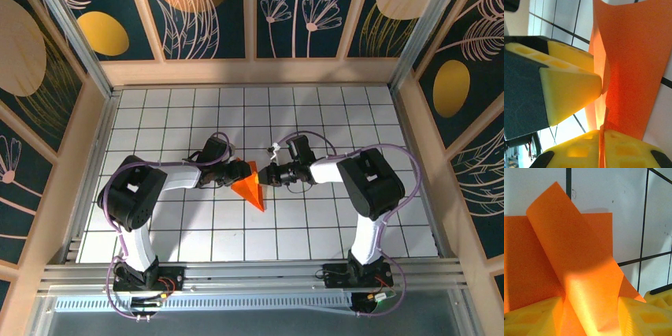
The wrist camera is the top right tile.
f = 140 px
| approach-axis distance from the jaw tips to the paper located at <637, 70> | 1 inch |
| the paper located at <637, 70> left or right of hand | right |
